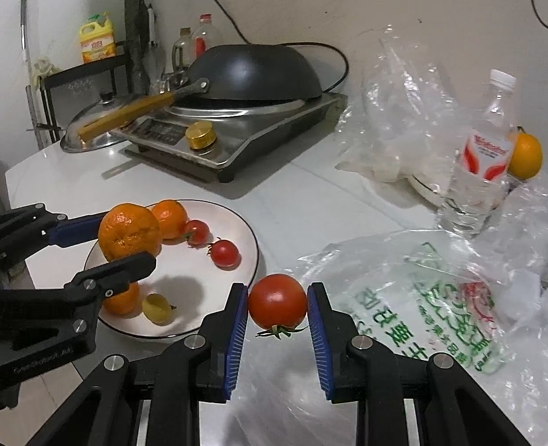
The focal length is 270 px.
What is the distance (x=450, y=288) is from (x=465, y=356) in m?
0.074

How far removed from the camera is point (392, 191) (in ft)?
1.311

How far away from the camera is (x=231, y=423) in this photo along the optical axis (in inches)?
6.05

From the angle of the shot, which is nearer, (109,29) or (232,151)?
(232,151)

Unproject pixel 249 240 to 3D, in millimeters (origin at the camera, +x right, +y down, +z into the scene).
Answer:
(-23, 17, 264)

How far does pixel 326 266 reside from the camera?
209 mm

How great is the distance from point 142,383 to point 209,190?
1.110 feet

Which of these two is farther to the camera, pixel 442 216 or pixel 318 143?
pixel 318 143

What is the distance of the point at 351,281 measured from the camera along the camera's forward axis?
0.242 m

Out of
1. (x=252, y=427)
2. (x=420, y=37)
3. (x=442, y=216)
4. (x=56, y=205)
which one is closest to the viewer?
(x=252, y=427)

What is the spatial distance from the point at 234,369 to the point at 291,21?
747 millimetres

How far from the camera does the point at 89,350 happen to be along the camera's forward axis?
0.093 m

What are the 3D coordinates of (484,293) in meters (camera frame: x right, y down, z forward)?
(0.205, 0.070, 0.201)

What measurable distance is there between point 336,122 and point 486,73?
0.398 metres

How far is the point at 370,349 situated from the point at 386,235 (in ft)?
0.642

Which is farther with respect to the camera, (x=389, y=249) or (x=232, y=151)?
(x=232, y=151)

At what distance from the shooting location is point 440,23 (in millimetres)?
374

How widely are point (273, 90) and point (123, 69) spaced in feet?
2.913

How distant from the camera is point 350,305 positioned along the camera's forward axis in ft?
0.770

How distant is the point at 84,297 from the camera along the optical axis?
4.26 inches

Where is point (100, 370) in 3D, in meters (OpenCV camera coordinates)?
(-0.051, 0.043, 0.059)

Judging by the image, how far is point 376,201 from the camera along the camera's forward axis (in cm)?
37.8

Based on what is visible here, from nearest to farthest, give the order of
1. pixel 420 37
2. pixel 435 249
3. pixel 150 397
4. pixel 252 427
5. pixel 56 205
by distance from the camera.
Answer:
pixel 150 397 → pixel 252 427 → pixel 435 249 → pixel 56 205 → pixel 420 37
